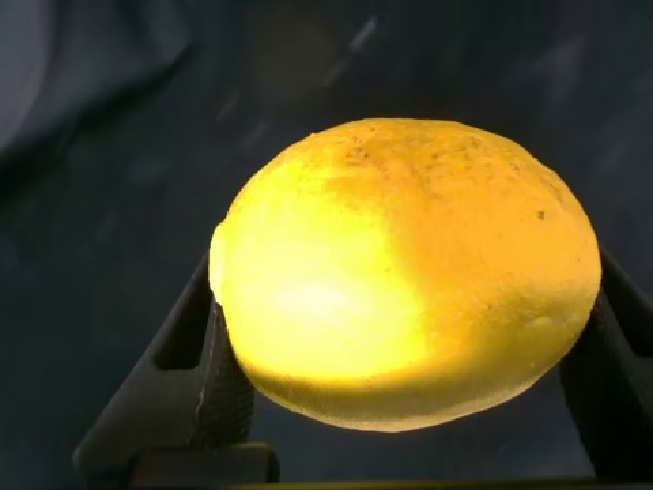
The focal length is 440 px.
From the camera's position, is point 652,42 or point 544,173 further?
point 652,42

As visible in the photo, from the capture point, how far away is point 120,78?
14.6 cm

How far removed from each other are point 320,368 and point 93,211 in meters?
0.131

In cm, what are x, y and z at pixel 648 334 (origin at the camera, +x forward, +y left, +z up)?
(7.4, -5.8, -1.6)

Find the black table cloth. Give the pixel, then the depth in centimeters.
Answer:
[68, 204], 16.4 centimeters

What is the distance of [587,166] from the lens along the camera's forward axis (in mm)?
185

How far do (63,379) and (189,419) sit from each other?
6.23 inches

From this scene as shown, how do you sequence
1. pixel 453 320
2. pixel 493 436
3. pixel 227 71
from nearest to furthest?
pixel 453 320 → pixel 227 71 → pixel 493 436

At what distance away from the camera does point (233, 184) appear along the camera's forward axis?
168mm

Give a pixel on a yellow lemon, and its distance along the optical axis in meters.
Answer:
[406,272], 0.065 meters

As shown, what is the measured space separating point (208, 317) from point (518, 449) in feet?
0.851

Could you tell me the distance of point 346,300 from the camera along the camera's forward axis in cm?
6.6

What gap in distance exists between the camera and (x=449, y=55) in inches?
6.17

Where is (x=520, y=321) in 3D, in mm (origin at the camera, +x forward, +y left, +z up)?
(68, -31, -12)

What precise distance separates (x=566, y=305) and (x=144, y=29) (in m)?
0.142

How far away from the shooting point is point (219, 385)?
7.8cm

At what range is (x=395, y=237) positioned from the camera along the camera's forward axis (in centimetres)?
6.6

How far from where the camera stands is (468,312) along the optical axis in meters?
0.065

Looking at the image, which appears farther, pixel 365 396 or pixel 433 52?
pixel 433 52
